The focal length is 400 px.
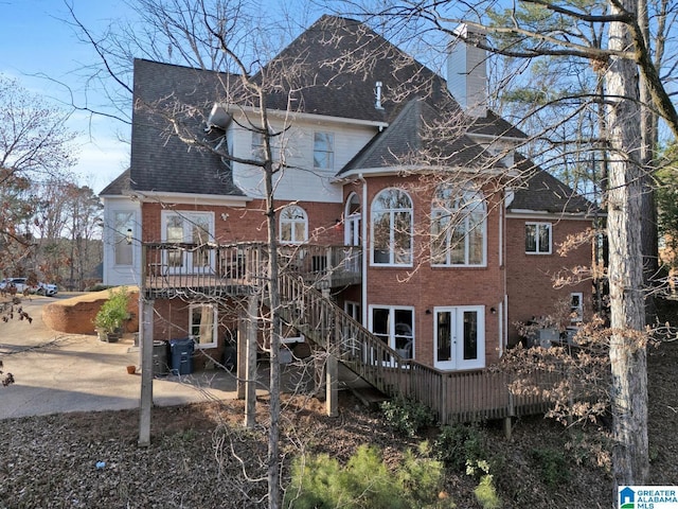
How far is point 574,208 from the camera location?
16.8 m

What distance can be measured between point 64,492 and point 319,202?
10014 mm

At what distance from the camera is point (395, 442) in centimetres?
870

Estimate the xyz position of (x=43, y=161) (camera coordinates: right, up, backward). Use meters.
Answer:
(-7.16, 2.25, -9.64)

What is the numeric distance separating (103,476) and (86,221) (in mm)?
35573

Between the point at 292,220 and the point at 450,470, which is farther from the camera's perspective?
the point at 292,220

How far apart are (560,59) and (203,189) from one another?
10526 mm

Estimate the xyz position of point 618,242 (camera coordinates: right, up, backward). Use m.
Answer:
(5.12, 0.22, -7.29)

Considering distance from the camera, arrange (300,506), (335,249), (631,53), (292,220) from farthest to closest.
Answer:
(292,220) > (335,249) > (300,506) > (631,53)

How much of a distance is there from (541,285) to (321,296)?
11.2 meters

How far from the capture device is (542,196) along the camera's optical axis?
1638 centimetres

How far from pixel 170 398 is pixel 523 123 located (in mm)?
9961

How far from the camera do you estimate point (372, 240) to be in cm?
1226

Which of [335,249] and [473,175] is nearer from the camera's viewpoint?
[473,175]

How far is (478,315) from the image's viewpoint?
1205cm

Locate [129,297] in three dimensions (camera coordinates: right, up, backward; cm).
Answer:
(-959, -197, -1822)

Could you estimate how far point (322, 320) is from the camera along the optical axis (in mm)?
9398

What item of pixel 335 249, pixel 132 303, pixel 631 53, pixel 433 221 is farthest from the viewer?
pixel 132 303

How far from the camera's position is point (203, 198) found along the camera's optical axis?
40.6ft

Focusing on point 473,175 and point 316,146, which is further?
point 316,146

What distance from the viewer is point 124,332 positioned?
715 inches

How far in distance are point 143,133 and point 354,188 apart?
7206 millimetres

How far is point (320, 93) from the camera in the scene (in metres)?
14.0
